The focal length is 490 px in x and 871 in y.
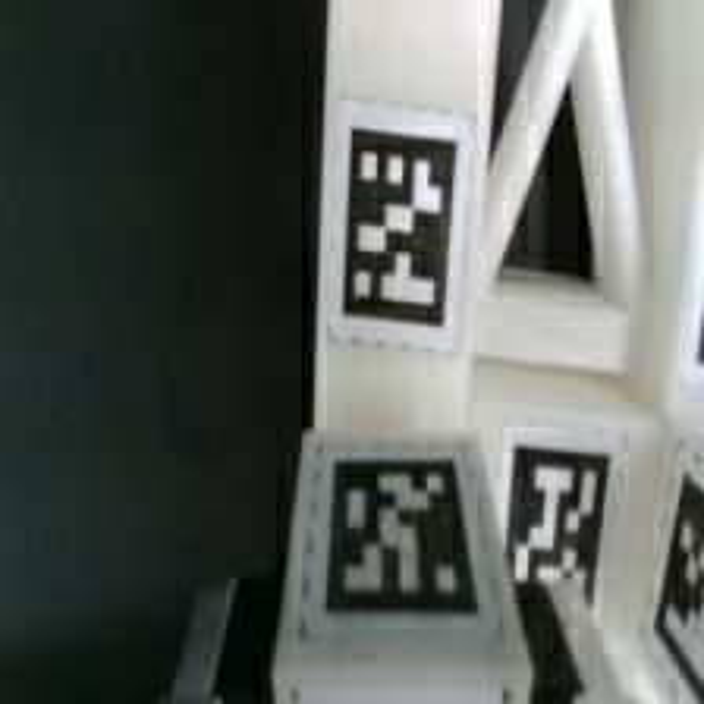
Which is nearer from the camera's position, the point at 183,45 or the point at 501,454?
the point at 501,454

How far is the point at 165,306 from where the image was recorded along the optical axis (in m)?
0.194

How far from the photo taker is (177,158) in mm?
187

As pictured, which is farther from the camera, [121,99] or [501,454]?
[121,99]

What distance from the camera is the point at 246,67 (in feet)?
0.600

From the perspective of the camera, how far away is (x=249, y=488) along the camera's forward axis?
20.5 cm

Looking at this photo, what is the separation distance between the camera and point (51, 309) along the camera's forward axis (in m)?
0.193

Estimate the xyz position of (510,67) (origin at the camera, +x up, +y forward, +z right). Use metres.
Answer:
(0.059, 0.188, 0.058)

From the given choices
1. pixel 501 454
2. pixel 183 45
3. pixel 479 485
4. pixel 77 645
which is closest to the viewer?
pixel 479 485

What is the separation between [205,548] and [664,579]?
0.166 meters

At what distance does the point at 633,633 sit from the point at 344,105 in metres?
0.090

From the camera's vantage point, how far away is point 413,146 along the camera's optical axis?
3.64 inches

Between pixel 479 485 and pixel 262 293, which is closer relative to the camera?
pixel 479 485

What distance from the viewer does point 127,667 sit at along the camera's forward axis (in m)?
0.214

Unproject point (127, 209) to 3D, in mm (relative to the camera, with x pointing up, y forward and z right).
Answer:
(29, 189, -87)

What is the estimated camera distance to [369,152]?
0.092 m

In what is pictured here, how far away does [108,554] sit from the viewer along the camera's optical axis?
0.207 m

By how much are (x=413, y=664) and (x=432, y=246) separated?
1.91 inches

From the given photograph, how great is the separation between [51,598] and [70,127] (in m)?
0.110

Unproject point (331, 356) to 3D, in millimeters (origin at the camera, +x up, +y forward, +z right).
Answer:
(-1, 98, -5)

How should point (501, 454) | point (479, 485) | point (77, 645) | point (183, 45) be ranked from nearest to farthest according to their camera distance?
point (479, 485) < point (501, 454) < point (183, 45) < point (77, 645)

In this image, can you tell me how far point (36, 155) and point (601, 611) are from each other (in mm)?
203

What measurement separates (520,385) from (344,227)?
43 millimetres
